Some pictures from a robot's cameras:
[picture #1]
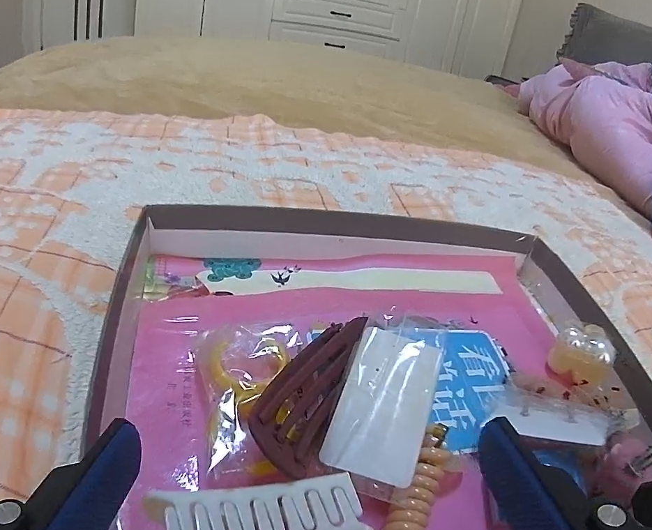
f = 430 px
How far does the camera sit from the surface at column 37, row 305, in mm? About 206 millimetres from the camera.
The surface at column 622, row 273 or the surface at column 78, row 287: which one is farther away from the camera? That's the surface at column 622, row 273.
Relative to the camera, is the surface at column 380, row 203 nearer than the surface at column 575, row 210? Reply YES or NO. YES.
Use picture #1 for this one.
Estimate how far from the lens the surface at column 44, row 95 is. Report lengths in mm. About 549 millimetres.
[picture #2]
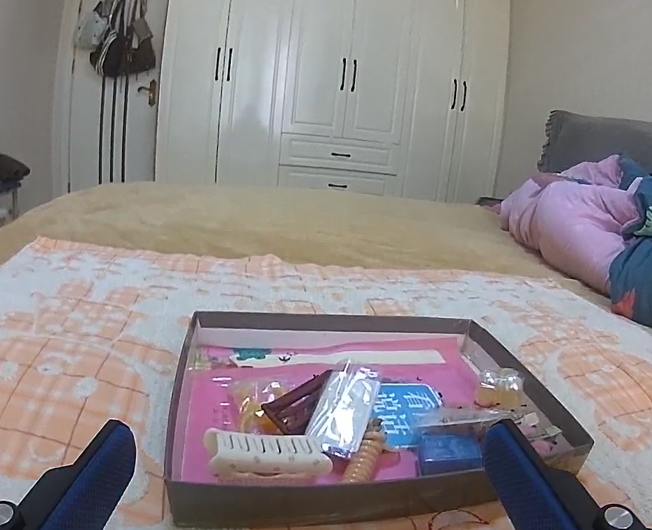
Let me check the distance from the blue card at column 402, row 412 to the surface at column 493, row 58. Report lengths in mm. I'd say 3105 millimetres.
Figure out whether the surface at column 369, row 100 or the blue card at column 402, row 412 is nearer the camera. Pretty sure it's the blue card at column 402, row 412.
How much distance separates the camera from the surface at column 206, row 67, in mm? It's 2434 millimetres away.
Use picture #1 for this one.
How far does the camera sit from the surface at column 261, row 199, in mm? The surface at column 261, row 199 sits about 353 millimetres away.
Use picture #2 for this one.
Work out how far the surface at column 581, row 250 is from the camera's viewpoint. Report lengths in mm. Estimated at 850 millimetres.
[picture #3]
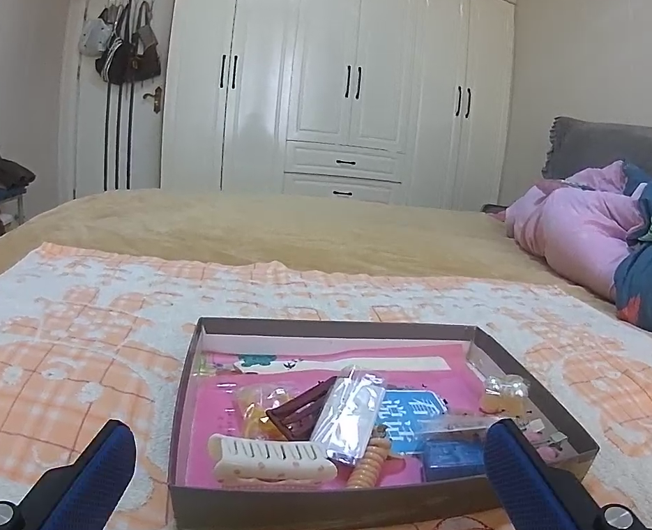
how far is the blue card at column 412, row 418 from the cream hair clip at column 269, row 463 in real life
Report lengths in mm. Around 155 millimetres, point to point.
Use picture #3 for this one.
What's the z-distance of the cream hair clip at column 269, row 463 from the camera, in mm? The cream hair clip at column 269, row 463 sits about 219 millimetres away.
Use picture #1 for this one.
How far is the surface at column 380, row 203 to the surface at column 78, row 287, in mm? About 260 millimetres apart.
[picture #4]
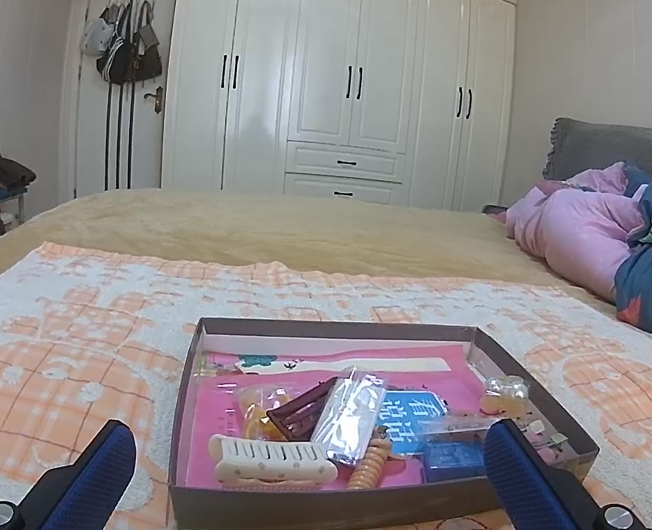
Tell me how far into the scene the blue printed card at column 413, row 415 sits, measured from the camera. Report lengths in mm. About 340 millimetres.
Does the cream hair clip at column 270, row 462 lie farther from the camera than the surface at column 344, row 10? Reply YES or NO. NO.
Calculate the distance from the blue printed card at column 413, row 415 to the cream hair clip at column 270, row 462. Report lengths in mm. 160 millimetres or so.
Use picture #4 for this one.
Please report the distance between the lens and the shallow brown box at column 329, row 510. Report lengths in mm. About 207 millimetres.
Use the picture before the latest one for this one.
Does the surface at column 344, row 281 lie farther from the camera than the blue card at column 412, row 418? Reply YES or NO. YES.
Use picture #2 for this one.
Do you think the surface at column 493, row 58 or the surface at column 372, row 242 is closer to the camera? The surface at column 372, row 242, I think.
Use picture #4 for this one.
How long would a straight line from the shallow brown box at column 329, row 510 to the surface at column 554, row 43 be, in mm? About 2995 millimetres, straight-line.
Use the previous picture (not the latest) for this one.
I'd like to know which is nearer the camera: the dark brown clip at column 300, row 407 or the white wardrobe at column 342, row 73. The nearer one is the dark brown clip.
